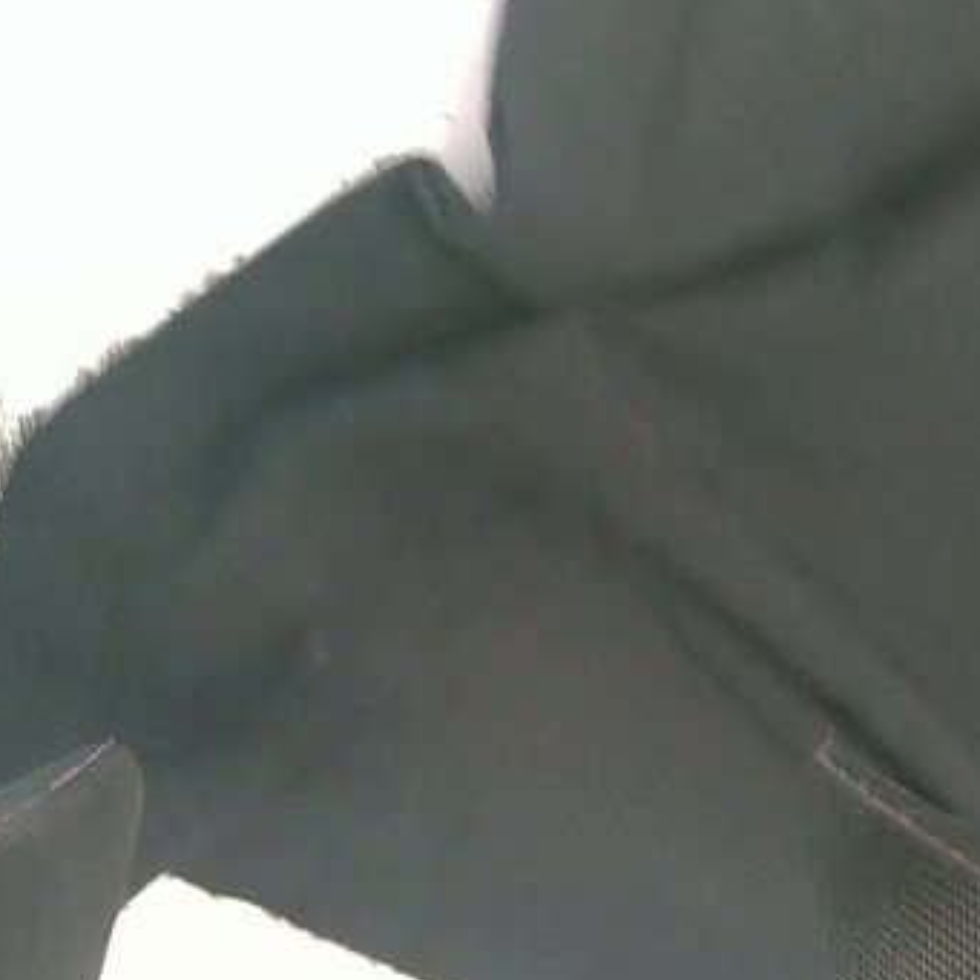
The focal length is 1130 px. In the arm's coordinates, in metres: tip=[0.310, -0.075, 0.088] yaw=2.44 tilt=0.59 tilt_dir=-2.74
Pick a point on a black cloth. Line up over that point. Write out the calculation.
Black cloth: pixel (903, 372)
Where the gripper would land: (347, 598)
Error right in the image: about 0.117 m
Error up in the image: about 0.040 m
Image right, in the arm's axes = (cos(yaw), sin(yaw)) = (cos(2.44), sin(2.44)) = (-0.764, 0.645)
Image up, in the arm's axes = (-sin(yaw), cos(yaw)) = (-0.645, -0.764)
Move = error right * image right + error up * image up = 0.117 * (-0.764, 0.645) + 0.040 * (-0.645, -0.764) = (-0.115, 0.045) m
Target = tip + move = (0.310, -0.075) + (-0.115, 0.045) = (0.195, -0.030) m
Length of the move = sqrt((-0.115)^2 + 0.045^2) = 0.123 m
Lined up before the move (within 0.02 m)? 0.123 >= 0.02, so no
